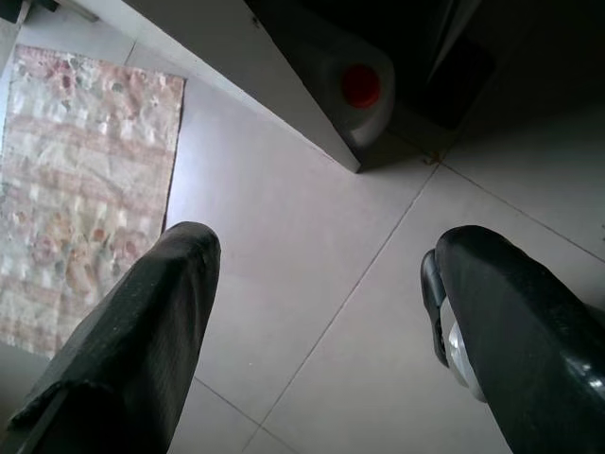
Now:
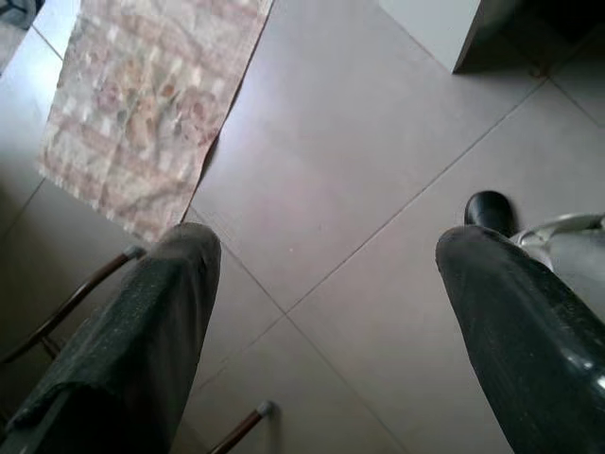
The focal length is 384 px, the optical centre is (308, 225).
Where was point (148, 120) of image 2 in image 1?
[86, 266]
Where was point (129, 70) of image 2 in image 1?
[58, 222]
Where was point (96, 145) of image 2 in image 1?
[41, 298]
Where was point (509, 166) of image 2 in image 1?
[428, 247]
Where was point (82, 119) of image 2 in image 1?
[22, 276]
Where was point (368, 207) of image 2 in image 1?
[311, 309]
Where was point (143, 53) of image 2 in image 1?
[67, 204]
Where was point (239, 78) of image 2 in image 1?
[163, 212]
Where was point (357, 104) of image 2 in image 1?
[277, 216]
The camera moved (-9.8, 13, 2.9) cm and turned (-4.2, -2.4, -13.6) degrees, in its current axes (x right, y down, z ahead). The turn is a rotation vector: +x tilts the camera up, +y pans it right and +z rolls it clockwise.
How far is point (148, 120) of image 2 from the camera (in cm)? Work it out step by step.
In image 1: (86, 266)
Lens distortion: small
With the camera's turn undone = (86, 266) rotated by (4.2, 2.4, 13.6) degrees = (107, 187)
Parallax in y = 187 - 120 = 67 px
Pixels from centre = 187 - 225 = -38 px
Depth = (focal length × move down - pixels from centre × move ahead) / parallax = (384 × 13 - (-38) × 2.9) / 67 = (4992 - (-110.2)) / 67 = 5102.2 / 67 = 76.2 cm
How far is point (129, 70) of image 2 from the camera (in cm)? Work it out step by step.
In image 1: (58, 222)
Lens distortion: small
With the camera's turn undone = (58, 222) rotated by (4.2, 2.4, 13.6) degrees = (89, 139)
Parallax in y = 139 - 70 = 69 px
Pixels from centre = 139 - 225 = -86 px
Depth = (focal length × move down - pixels from centre × move ahead) / parallax = (384 × 13 - (-86) × 2.9) / 69 = (4992 - (-249.4)) / 69 = 5241.4 / 69 = 76.0 cm
